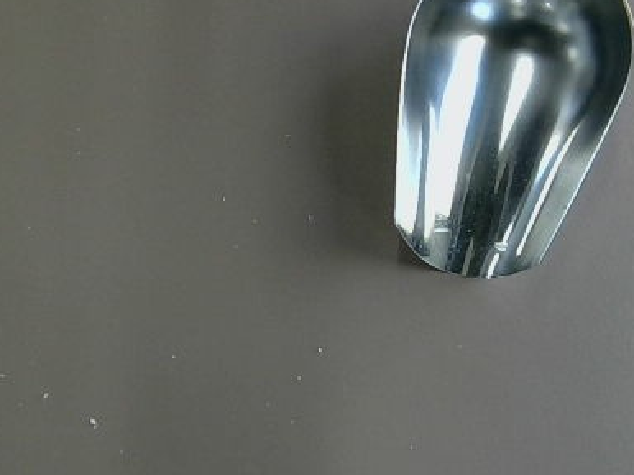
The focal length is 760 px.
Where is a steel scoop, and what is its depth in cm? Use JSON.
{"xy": [518, 51], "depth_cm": 34.5}
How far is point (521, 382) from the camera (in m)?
0.346
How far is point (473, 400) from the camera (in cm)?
34.7
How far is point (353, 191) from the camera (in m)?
0.363
